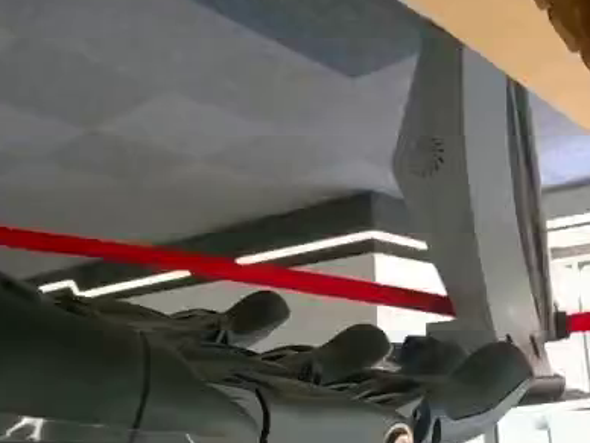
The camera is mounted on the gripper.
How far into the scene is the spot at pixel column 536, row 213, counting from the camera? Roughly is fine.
162 centimeters
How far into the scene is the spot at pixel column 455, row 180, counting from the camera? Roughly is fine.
133 centimeters
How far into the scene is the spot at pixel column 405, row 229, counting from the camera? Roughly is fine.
344 centimeters
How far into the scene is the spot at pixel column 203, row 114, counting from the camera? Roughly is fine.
244 centimeters
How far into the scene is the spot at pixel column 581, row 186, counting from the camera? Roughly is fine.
323 centimeters
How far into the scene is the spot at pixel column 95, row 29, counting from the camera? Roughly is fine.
187 centimeters
